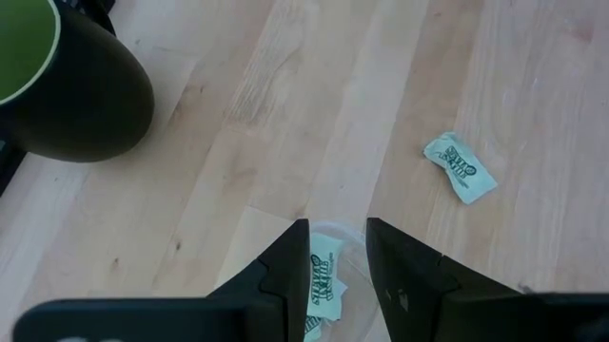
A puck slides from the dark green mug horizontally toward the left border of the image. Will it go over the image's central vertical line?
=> no
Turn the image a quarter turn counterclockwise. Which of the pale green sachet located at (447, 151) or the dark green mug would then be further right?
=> the pale green sachet
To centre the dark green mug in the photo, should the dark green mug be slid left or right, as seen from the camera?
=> right
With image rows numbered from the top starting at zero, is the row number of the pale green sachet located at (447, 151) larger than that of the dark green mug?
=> yes
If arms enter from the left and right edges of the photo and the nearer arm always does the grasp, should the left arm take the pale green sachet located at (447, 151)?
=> no
